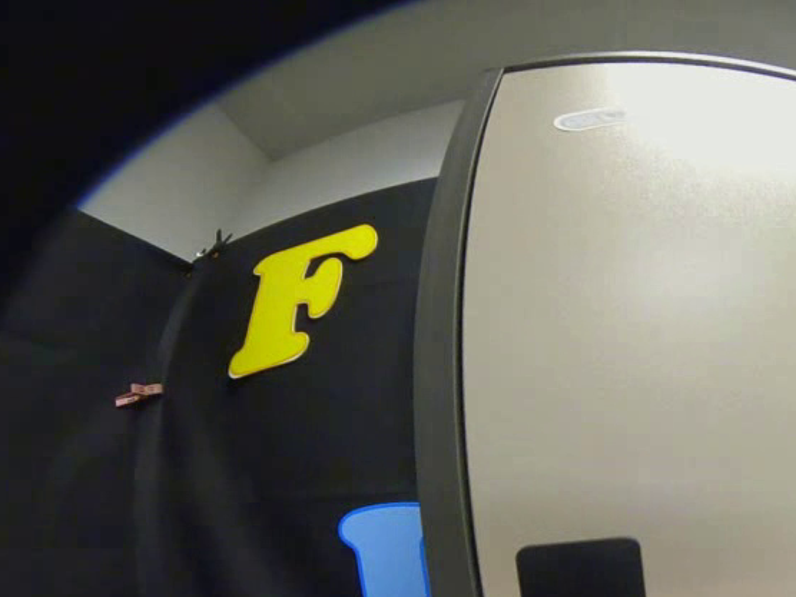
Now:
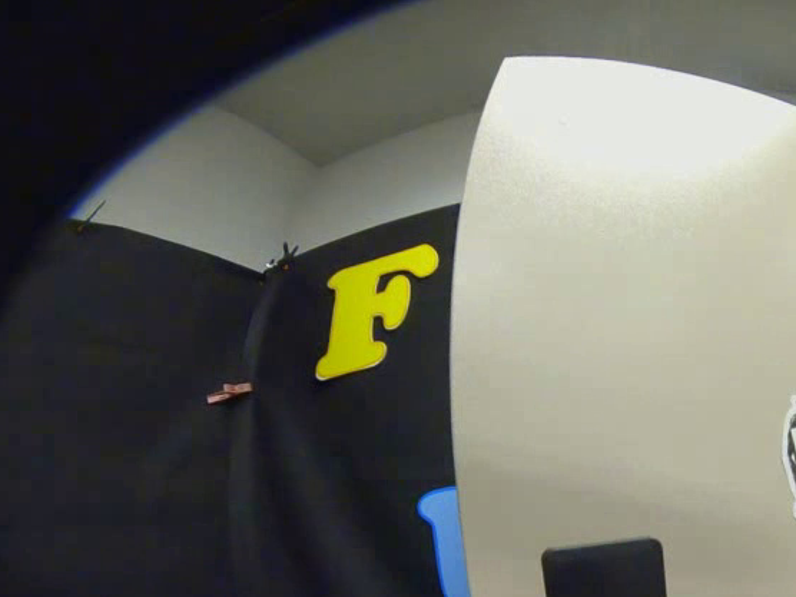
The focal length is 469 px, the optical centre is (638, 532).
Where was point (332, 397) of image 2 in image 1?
[246, 398]
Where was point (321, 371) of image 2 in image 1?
[234, 368]
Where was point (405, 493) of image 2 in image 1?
[326, 511]
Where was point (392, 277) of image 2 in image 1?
[324, 260]
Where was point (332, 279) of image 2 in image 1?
[260, 265]
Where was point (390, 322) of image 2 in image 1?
[315, 310]
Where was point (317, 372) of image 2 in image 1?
[230, 370]
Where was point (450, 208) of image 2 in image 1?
[391, 193]
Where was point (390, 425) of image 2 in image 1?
[306, 430]
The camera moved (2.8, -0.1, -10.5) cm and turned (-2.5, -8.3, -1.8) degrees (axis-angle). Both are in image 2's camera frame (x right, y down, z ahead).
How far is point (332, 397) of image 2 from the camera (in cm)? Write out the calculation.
Same point in image 1: (246, 398)
Lens distortion: too large to triangulate
Estimated depth ≈ 71.3 cm
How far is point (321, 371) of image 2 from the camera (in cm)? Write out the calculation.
Same point in image 1: (234, 368)
Lens distortion: too large to triangulate
Estimated depth ≈ 70.8 cm
